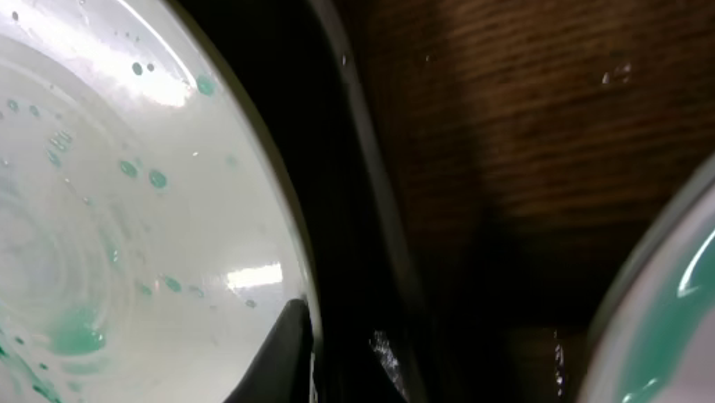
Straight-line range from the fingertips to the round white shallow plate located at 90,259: 2.5 in.
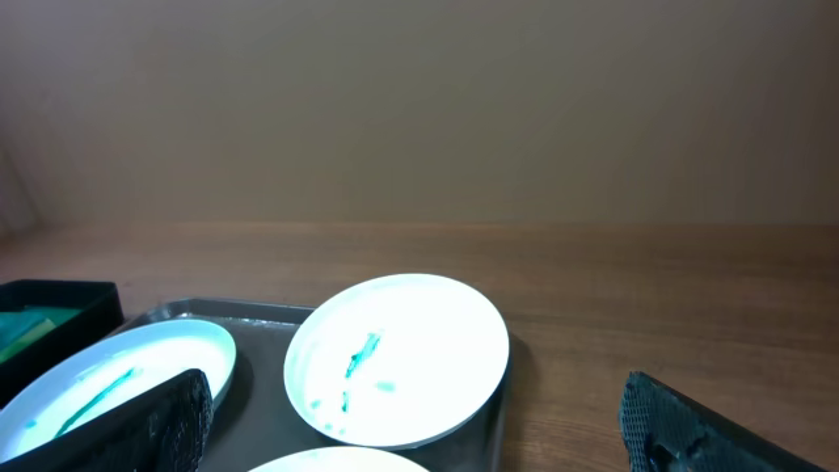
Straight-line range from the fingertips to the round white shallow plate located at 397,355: 11.0 in.
